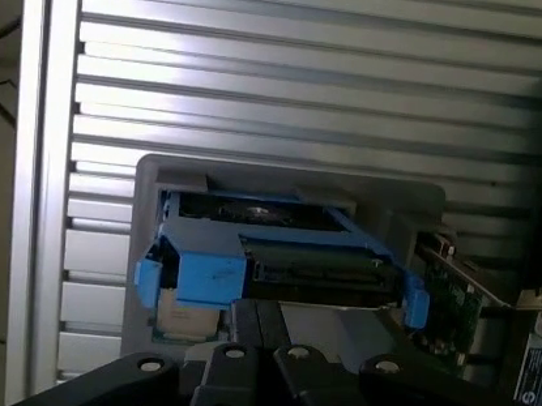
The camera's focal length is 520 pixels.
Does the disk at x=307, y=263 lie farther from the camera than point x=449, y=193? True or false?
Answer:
false
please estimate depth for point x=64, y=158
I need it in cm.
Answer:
It's about 33.6 centimeters away.
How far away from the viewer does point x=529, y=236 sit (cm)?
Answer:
40.0 centimeters or so.
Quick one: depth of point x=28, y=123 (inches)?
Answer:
12.9 inches from the camera.
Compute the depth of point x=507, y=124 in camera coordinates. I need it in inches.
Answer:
About 14.9 inches from the camera.
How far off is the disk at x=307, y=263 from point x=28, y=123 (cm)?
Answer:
That's roughly 22.2 centimeters.
